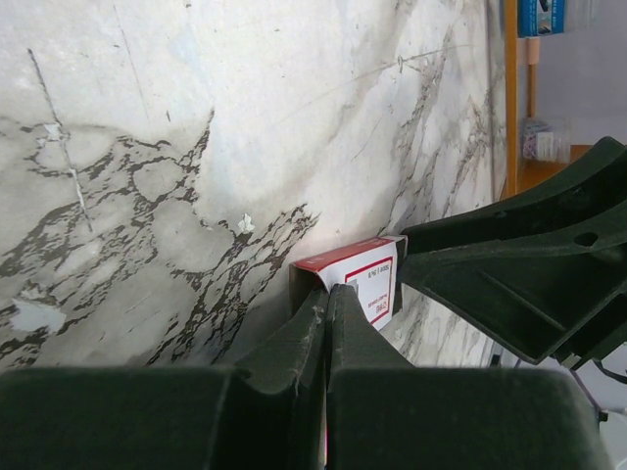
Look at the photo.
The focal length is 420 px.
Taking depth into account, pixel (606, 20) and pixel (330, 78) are 58.3 cm apart.
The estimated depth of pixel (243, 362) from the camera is 8.3 cm.
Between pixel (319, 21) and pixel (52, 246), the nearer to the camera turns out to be pixel (52, 246).
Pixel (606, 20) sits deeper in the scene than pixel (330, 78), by 37.3 cm.
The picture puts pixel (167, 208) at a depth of 10.0 cm.
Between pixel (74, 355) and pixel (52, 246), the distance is 2.2 cm.
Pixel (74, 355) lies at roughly 8.5 cm from the camera.
